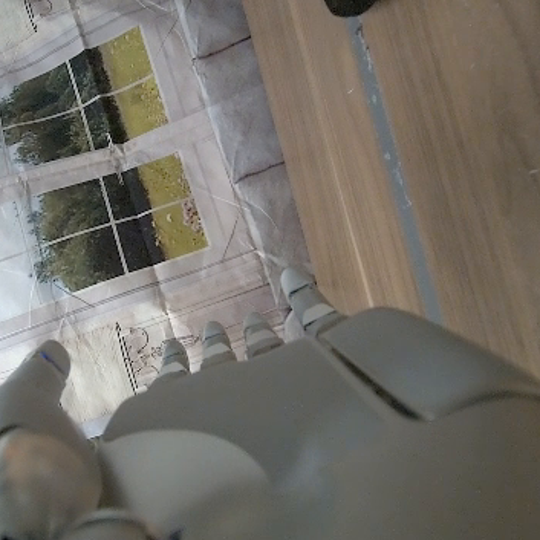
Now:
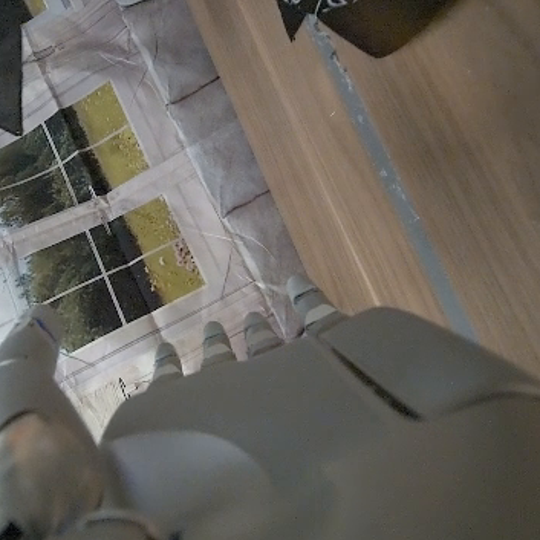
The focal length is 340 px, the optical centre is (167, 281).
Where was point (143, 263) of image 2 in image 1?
[150, 217]
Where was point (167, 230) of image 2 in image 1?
[178, 188]
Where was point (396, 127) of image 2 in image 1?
[404, 112]
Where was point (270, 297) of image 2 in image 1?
[268, 267]
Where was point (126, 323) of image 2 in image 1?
[128, 272]
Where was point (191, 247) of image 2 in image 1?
[200, 208]
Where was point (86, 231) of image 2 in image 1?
[99, 178]
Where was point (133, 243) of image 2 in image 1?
[144, 197]
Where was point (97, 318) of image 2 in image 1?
[101, 264]
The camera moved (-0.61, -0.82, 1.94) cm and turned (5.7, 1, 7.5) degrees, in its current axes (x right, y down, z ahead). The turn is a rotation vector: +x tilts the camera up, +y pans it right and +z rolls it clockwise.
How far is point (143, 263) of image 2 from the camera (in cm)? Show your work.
Match in image 1: (150, 217)
Lens distortion: small, but non-square pixels can throw off triangulation
Depth by eye ≈ 49.2 cm
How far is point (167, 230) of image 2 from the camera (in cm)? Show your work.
Match in image 1: (178, 188)
Lens distortion: small, but non-square pixels can throw off triangulation
Depth by eye ≈ 50.4 cm
